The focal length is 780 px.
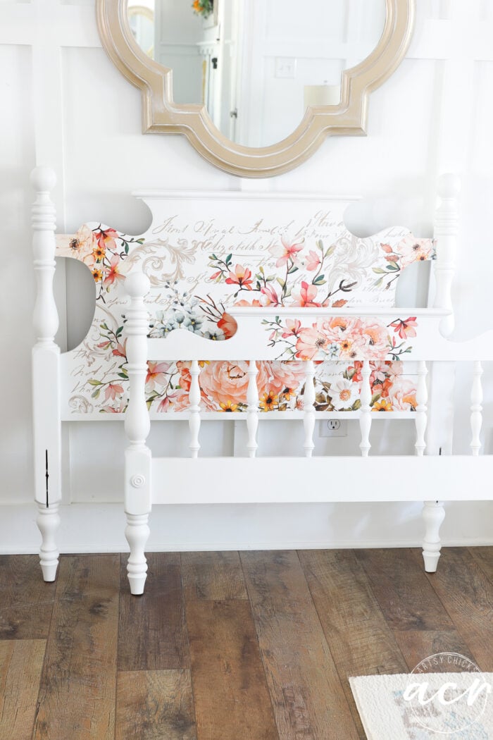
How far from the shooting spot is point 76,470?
216 cm

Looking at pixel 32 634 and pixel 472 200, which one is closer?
pixel 32 634

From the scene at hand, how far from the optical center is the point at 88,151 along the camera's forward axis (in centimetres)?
200

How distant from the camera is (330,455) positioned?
2.21 metres

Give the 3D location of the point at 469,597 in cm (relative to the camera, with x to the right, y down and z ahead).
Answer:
(56, 58, 197)

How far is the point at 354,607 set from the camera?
1904 mm

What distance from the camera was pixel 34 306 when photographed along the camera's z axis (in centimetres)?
200

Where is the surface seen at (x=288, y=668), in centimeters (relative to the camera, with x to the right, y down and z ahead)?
(9, 63, 164)

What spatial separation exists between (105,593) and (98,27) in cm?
139

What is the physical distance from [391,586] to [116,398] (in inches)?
34.1

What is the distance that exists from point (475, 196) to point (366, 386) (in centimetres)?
64

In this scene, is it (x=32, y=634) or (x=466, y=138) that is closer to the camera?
(x=32, y=634)

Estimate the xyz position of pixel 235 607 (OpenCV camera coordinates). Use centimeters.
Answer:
(-3, 57, 189)

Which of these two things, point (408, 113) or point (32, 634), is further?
point (408, 113)

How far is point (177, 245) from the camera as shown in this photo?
6.61ft

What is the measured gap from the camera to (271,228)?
6.68ft

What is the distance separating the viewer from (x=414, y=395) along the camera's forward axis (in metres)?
2.14

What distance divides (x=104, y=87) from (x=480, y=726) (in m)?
1.67

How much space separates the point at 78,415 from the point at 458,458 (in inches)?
38.6

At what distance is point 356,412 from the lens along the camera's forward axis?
83.7 inches

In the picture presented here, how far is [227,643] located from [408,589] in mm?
534
